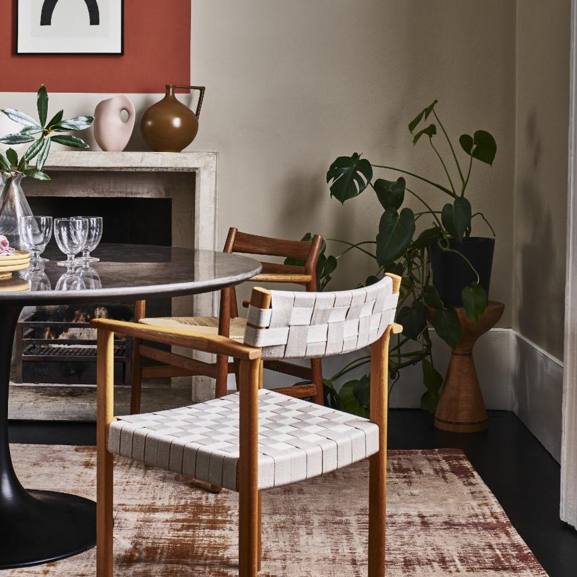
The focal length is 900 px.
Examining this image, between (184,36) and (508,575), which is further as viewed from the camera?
(184,36)

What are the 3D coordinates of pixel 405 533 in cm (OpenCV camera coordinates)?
(33, 69, 258)

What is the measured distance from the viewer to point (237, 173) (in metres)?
4.06

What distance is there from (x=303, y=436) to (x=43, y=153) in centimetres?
133

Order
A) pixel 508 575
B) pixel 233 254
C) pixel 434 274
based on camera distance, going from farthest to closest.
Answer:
pixel 434 274 > pixel 233 254 > pixel 508 575

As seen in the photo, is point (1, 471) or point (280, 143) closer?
point (1, 471)

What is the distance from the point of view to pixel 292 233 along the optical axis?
4.11m

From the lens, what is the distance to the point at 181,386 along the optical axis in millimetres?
4115

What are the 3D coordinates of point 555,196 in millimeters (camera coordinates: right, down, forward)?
(1028, -358, 3505)

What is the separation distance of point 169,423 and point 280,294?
18.1 inches

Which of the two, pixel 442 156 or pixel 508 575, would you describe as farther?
pixel 442 156

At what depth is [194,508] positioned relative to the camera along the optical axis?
273 centimetres

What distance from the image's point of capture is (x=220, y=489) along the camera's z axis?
2891 millimetres

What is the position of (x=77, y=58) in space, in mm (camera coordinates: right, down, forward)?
(-958, -1040, 4000)

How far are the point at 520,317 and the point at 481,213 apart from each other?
0.49 metres

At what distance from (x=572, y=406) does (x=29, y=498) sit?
1608 mm

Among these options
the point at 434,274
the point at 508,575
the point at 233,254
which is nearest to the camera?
the point at 508,575

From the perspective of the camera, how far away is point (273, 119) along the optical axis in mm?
4038

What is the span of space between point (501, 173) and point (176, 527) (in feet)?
7.52

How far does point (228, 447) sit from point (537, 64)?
2563 millimetres

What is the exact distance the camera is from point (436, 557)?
2.41m

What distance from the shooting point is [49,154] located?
3.76 metres

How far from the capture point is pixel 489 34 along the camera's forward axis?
3994 millimetres
